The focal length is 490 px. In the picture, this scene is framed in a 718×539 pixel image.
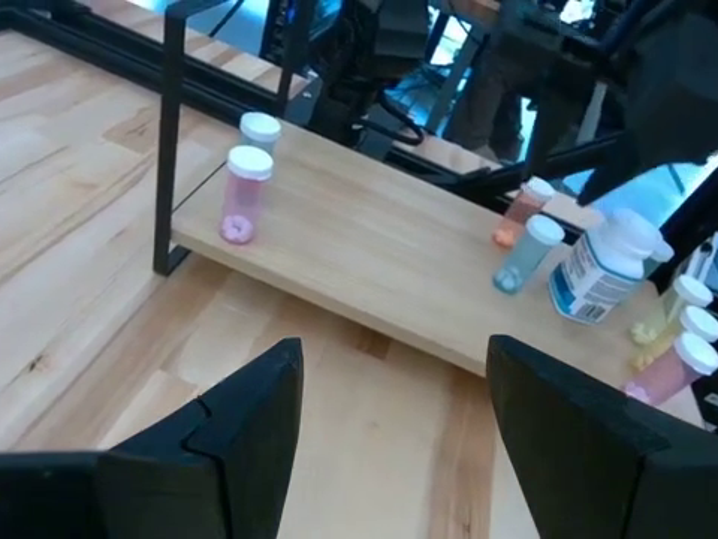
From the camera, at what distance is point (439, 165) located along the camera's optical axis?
1.817 feet

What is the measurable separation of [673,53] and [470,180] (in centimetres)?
26.1

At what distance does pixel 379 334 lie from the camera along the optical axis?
367mm

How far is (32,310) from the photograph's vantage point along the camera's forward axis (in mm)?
288

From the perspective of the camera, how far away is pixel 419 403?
0.334 meters

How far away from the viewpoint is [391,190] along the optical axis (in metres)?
0.431

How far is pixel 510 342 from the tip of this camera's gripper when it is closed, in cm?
2.5

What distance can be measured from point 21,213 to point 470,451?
353 millimetres

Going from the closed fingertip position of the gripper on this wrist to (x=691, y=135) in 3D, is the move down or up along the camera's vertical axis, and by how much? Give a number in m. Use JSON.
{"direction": "up", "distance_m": 0.084}

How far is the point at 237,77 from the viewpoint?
54.7cm

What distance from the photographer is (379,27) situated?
407 mm

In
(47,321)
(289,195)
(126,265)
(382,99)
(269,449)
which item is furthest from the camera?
(382,99)

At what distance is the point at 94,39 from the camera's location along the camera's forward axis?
0.514 metres

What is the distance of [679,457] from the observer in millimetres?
56

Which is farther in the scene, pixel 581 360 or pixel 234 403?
pixel 581 360

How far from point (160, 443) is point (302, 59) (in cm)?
45.9

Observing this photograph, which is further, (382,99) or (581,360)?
(382,99)

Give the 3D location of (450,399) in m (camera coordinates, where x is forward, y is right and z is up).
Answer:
(0.346, 0.066, -0.092)

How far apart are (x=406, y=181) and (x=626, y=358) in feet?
0.762

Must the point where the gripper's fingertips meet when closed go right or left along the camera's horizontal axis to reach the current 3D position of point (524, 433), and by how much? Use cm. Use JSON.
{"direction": "right", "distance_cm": 2.2}

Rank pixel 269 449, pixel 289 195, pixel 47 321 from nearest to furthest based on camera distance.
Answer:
pixel 269 449 → pixel 47 321 → pixel 289 195

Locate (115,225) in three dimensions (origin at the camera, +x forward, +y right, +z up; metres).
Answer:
(0.360, -0.183, 0.033)

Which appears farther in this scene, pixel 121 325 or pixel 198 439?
pixel 121 325

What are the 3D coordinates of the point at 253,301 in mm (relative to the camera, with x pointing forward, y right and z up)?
(351, -76, -23)

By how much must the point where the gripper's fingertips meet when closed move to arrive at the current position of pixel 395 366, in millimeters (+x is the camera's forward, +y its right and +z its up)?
(241, 18, -50)

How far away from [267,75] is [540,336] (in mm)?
467
